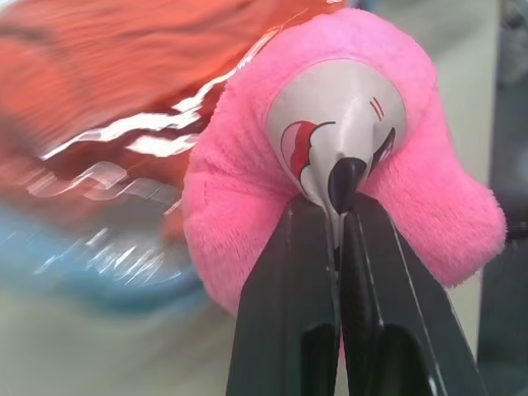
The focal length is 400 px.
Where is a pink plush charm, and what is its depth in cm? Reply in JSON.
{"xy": [334, 112], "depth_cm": 8.3}
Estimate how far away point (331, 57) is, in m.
0.094
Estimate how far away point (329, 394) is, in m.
0.063
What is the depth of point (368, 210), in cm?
7.5
